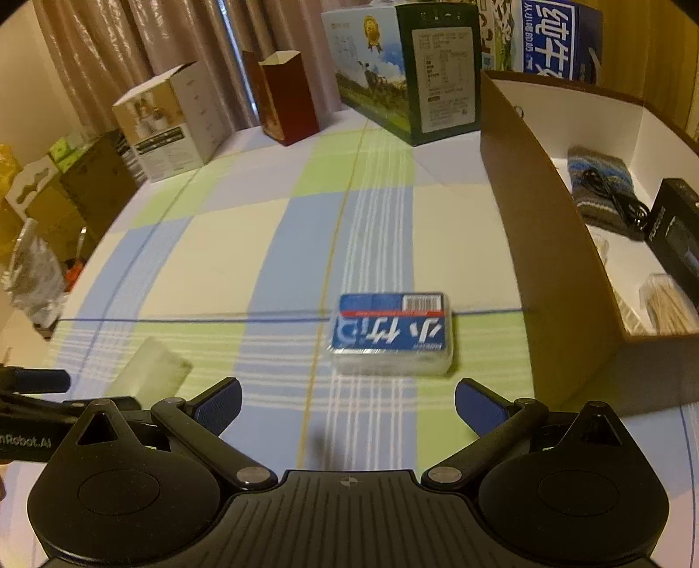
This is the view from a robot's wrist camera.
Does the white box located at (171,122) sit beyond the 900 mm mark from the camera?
No.

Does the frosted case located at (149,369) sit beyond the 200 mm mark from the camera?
Yes.

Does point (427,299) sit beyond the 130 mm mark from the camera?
Yes.

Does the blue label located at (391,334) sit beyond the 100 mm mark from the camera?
Yes.

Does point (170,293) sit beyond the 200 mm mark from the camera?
Yes.

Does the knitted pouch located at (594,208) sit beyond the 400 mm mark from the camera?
No.

